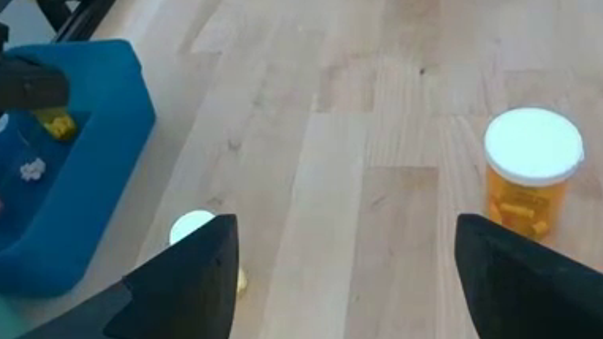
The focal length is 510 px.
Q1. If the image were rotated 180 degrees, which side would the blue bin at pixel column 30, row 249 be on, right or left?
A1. right

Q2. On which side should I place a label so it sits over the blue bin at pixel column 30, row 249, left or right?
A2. left

